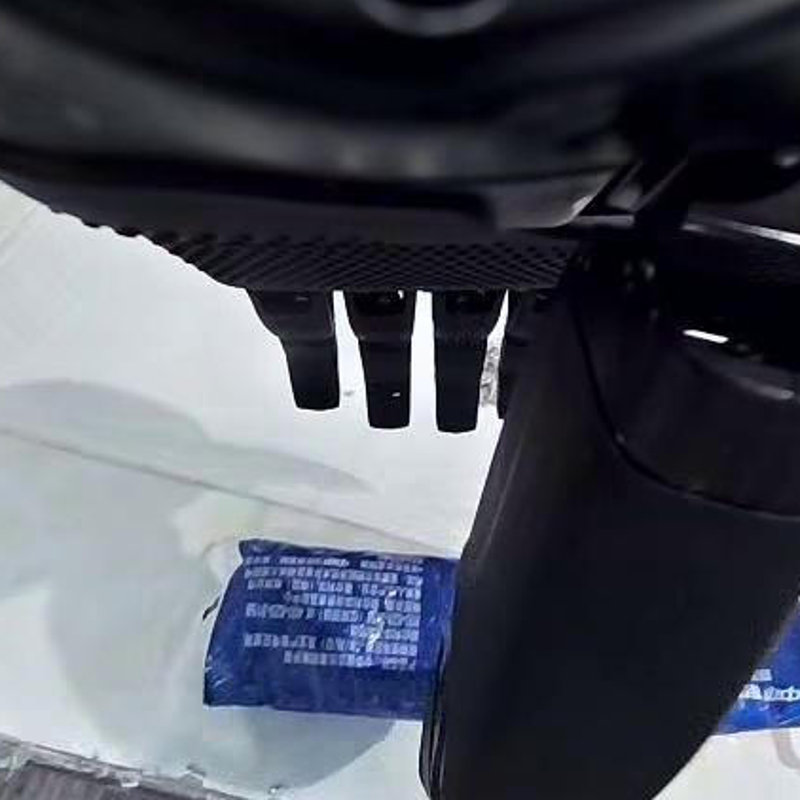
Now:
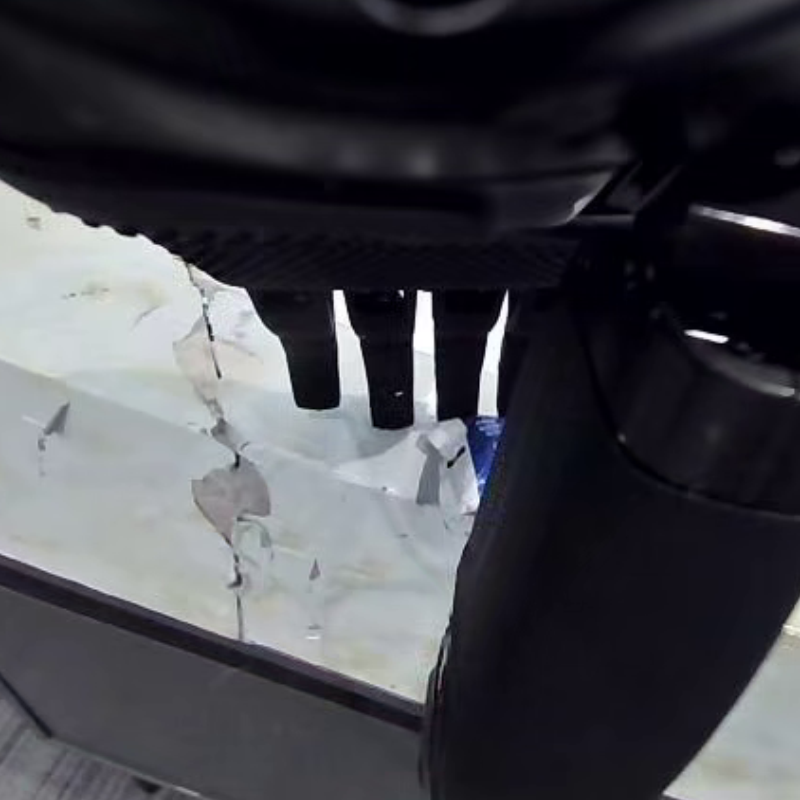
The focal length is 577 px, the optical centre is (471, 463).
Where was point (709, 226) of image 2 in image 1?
on the gripper
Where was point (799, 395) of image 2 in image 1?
on the gripper
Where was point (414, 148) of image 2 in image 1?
on the gripper
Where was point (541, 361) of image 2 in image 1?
on the gripper
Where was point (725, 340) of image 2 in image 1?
on the gripper
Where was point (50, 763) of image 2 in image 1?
out of view
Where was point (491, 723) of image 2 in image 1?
on the gripper
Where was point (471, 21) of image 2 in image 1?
on the gripper
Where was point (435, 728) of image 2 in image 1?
on the gripper
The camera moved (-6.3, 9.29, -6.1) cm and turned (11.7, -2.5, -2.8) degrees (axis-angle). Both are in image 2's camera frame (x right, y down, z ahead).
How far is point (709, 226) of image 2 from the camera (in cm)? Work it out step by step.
In image 1: it moves with the camera, so can't triangulate
Depth ≈ 4.8 cm
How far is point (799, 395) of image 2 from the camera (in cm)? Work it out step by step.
In image 1: it moves with the camera, so can't triangulate
Depth ≈ 4.2 cm
